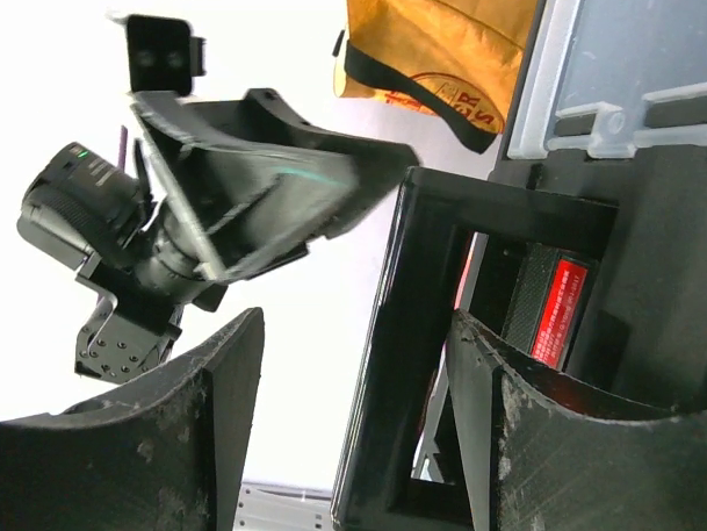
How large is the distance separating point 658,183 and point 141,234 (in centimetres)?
27.4

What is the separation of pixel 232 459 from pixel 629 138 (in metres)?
0.144

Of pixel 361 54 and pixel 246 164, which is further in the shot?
pixel 361 54

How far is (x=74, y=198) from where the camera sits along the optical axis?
26.9cm

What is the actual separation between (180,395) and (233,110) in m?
0.220

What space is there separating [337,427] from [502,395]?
828mm

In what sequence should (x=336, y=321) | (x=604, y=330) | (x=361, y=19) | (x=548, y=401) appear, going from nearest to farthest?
(x=548, y=401), (x=604, y=330), (x=361, y=19), (x=336, y=321)

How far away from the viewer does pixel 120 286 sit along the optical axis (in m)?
0.303

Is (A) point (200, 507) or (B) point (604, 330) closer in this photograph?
(A) point (200, 507)

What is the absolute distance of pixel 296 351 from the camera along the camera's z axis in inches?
31.64

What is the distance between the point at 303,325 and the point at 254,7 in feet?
1.604

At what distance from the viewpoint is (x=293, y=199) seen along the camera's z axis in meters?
0.192

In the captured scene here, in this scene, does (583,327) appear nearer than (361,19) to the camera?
Yes

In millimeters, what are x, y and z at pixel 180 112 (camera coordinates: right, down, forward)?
(-84, -74, 219)

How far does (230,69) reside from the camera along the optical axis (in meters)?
0.638

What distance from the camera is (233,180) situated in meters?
0.209

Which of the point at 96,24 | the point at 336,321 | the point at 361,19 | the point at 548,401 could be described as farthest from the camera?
the point at 336,321

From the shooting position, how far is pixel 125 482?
0.061 meters

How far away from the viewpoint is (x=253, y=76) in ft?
2.111

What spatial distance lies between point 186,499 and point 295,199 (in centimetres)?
13.0

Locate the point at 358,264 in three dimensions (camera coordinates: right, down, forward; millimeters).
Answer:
(8, -2, 751)

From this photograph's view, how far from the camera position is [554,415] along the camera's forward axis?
0.065 metres

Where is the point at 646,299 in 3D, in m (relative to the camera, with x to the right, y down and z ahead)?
(0.072, 0.008, 0.110)
